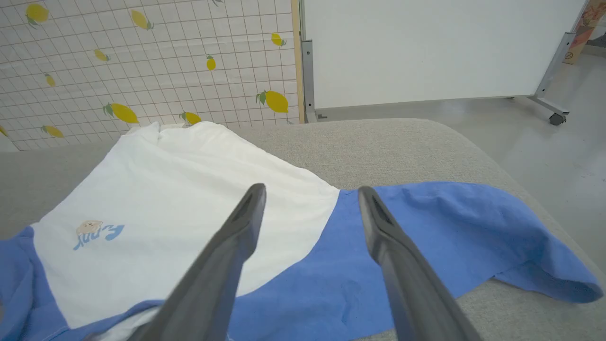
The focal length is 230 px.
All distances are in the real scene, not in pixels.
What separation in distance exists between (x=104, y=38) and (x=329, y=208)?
0.916 m

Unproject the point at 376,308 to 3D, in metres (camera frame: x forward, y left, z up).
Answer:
(0.185, -0.059, -0.110)

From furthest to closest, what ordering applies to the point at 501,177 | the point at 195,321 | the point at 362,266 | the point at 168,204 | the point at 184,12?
1. the point at 184,12
2. the point at 501,177
3. the point at 168,204
4. the point at 362,266
5. the point at 195,321

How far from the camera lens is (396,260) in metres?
0.071

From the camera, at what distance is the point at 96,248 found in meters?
0.226

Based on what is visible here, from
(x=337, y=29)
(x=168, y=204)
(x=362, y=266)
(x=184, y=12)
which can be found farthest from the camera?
(x=337, y=29)

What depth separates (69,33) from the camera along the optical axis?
26.81 inches

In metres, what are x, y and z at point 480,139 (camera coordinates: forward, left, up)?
(0.916, -0.710, 0.125)

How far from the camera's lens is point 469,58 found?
95.9 cm

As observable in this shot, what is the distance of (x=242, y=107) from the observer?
87.5 cm

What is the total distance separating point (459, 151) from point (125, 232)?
45.7cm

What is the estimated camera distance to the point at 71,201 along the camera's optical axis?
0.914 feet

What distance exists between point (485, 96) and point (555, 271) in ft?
3.906

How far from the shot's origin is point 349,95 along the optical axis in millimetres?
1048

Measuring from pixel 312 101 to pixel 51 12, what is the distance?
0.909 m

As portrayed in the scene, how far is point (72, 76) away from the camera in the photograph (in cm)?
76.5

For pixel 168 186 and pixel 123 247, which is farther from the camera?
pixel 168 186

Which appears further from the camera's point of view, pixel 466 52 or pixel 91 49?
pixel 466 52

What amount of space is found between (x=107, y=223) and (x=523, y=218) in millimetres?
419

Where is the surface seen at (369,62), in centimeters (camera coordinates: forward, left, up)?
(95.7, -27.8, 45.0)

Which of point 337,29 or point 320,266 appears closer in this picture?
point 320,266

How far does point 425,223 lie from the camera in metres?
0.245

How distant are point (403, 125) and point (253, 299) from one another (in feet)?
1.223
